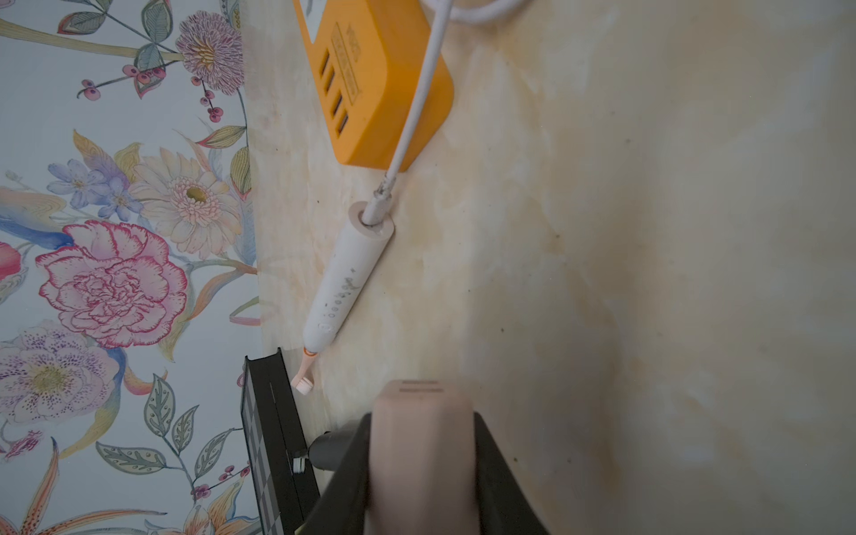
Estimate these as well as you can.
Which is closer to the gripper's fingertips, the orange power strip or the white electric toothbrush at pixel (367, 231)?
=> the white electric toothbrush
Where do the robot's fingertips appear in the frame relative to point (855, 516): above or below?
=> above
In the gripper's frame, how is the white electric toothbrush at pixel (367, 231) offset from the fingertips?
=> 2.7 cm left, 3.6 cm up, 7.0 cm forward
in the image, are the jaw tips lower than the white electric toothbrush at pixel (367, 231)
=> yes
